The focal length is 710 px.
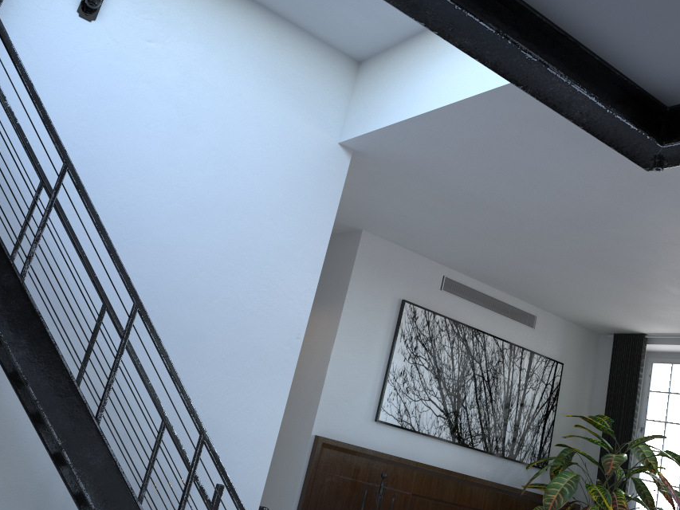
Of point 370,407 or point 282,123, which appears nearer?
point 282,123

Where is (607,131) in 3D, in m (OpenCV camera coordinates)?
(0.46, -0.21, 1.23)

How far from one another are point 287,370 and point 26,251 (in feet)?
6.16

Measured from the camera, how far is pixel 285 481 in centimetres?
693

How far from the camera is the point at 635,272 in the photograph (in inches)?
255

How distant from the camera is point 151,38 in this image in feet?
14.7

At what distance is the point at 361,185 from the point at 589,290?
9.61 ft

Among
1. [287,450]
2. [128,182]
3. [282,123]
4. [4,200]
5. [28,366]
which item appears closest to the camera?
[28,366]

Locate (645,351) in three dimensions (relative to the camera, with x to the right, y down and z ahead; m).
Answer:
(3.62, 1.14, 8.59)

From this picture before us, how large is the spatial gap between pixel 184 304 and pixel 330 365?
9.05 feet

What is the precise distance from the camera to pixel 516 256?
272 inches

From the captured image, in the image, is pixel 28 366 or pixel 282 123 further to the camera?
pixel 282 123

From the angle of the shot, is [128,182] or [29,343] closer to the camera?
[29,343]

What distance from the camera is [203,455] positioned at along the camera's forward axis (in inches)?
179

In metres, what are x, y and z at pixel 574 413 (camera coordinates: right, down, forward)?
(2.88, 1.94, 8.94)

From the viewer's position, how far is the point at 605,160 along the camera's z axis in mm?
4474

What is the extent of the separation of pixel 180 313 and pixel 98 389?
0.67 metres

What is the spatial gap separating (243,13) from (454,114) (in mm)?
1702

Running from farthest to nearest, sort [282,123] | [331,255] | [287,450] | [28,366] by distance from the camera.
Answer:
[331,255] → [287,450] → [282,123] → [28,366]

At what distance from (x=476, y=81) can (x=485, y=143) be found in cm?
63

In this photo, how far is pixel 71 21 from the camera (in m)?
4.21

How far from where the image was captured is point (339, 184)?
524 cm

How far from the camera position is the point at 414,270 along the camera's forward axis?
25.2 feet
